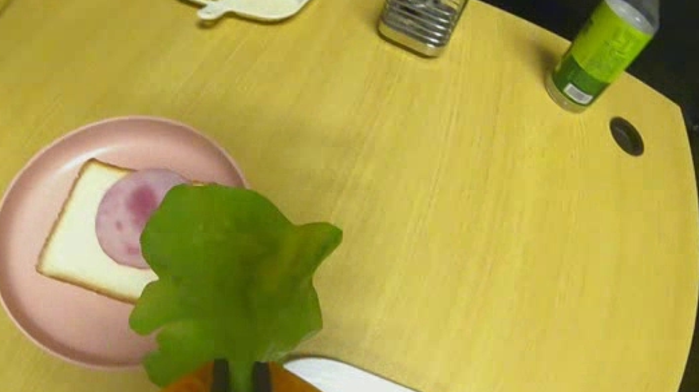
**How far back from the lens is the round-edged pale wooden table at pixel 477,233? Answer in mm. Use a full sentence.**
Looking through the camera, the round-edged pale wooden table at pixel 477,233 is about 350 mm away.

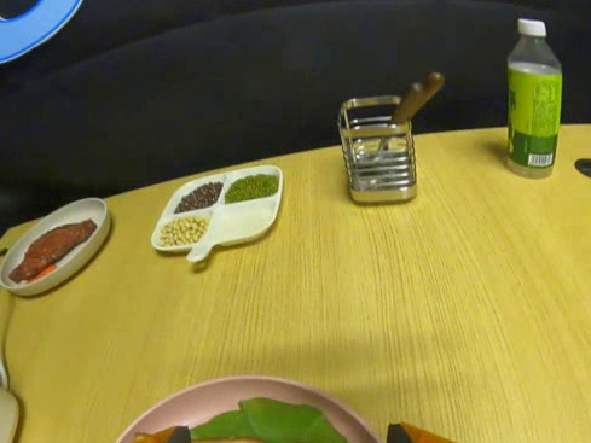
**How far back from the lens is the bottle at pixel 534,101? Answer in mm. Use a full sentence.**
Looking through the camera, the bottle at pixel 534,101 is about 344 mm away.

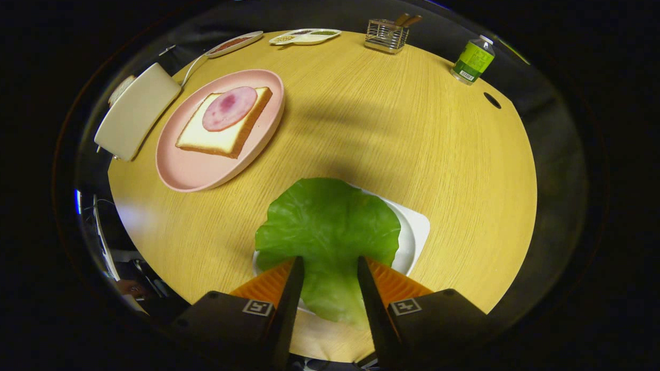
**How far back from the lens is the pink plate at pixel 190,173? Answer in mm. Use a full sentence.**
Looking through the camera, the pink plate at pixel 190,173 is about 180 mm away.

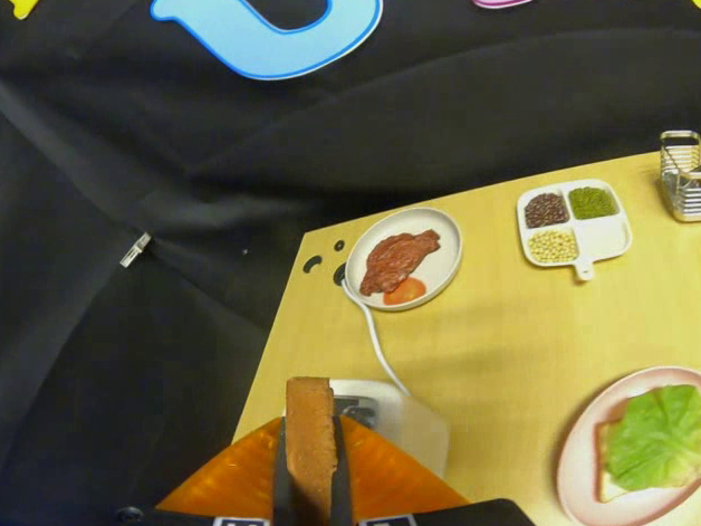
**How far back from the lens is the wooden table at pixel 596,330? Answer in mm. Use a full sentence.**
Looking through the camera, the wooden table at pixel 596,330 is about 363 mm away.

